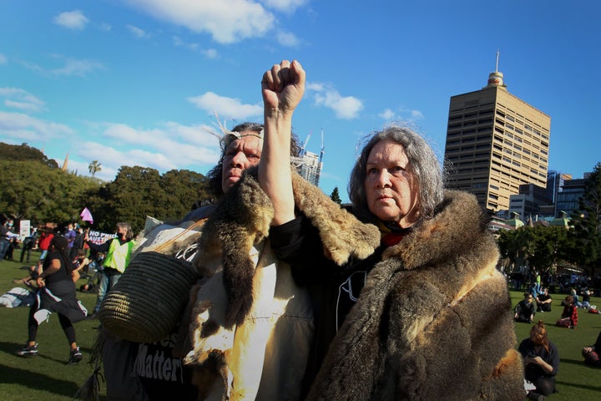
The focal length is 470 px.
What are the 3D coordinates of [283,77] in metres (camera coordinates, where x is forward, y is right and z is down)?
(1.91, -0.07, -0.50)

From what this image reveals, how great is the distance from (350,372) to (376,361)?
10 cm

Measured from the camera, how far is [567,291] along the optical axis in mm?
43906

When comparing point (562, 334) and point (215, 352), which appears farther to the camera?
point (562, 334)

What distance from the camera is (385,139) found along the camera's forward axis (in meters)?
2.34

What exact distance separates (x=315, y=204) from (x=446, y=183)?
964 millimetres

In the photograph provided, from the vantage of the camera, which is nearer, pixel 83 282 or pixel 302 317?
pixel 302 317

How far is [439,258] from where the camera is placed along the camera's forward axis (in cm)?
186

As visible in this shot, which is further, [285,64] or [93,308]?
[93,308]

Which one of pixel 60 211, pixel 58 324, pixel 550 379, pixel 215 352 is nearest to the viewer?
pixel 215 352

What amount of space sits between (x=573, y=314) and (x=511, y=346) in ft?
60.2

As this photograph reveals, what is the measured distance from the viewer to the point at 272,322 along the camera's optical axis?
2010 millimetres

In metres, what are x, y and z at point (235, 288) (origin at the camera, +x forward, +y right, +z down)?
(1.84, -0.25, 0.34)

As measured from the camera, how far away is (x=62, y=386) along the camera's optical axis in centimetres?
620

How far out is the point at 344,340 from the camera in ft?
5.97

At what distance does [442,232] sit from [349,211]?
0.56 meters

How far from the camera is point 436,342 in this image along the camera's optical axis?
1.72 m

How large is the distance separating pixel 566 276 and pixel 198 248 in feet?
210

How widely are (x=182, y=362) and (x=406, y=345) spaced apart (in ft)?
3.15

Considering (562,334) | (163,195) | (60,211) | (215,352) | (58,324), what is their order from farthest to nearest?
1. (60,211)
2. (163,195)
3. (562,334)
4. (58,324)
5. (215,352)

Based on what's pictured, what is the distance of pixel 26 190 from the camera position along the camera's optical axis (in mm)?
57719

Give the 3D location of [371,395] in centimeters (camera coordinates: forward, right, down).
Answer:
(172, 26, 71)

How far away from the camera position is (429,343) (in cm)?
171
